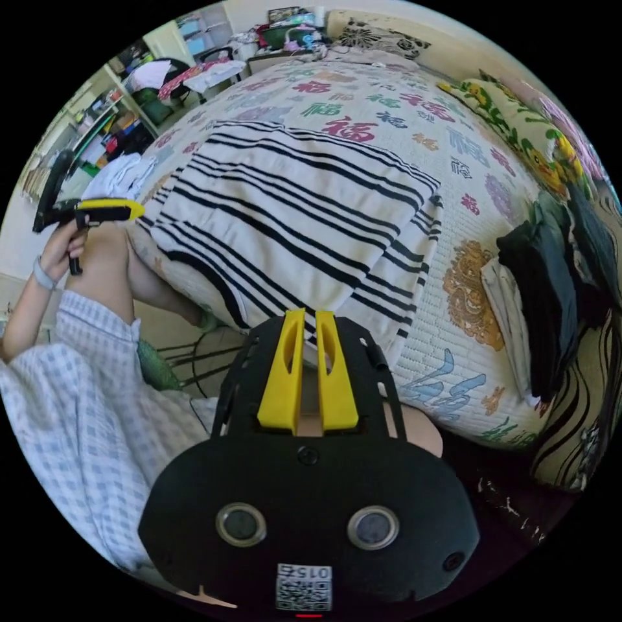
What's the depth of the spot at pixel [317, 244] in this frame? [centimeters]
Around 24.3 centimeters.
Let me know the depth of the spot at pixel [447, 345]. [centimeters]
I'd estimate 23.0 centimeters.
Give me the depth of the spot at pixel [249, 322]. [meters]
Depth: 0.256 meters.
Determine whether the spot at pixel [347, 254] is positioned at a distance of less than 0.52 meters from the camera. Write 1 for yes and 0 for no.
1
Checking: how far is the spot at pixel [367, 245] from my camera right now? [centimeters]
24.2 centimeters.
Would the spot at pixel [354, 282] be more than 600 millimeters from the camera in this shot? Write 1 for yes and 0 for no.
0
